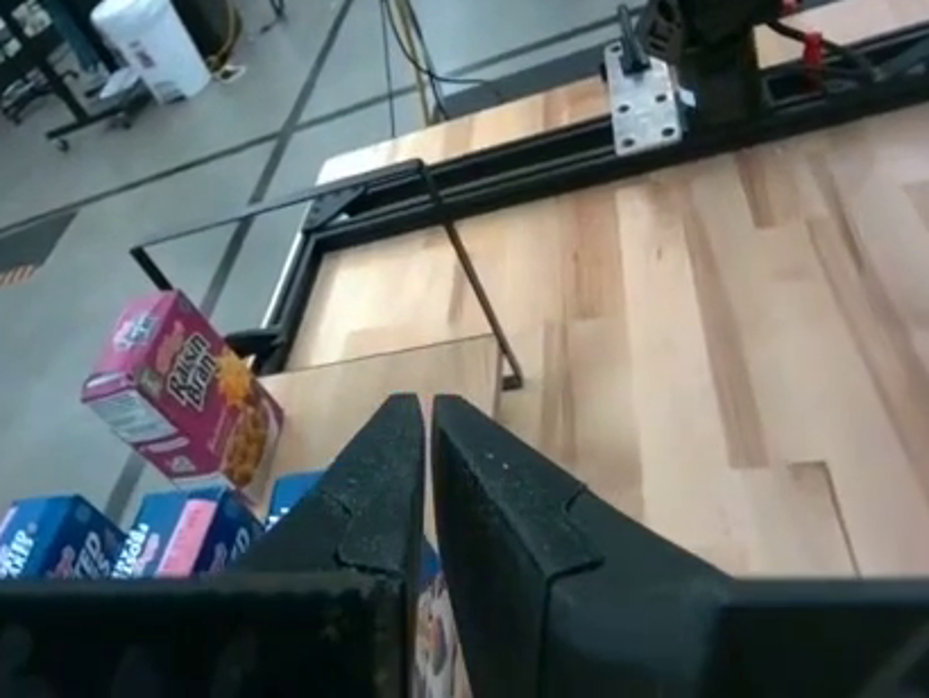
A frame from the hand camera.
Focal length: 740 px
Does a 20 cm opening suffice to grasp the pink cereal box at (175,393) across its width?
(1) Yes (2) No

1

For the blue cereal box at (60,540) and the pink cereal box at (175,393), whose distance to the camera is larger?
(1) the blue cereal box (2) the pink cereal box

2

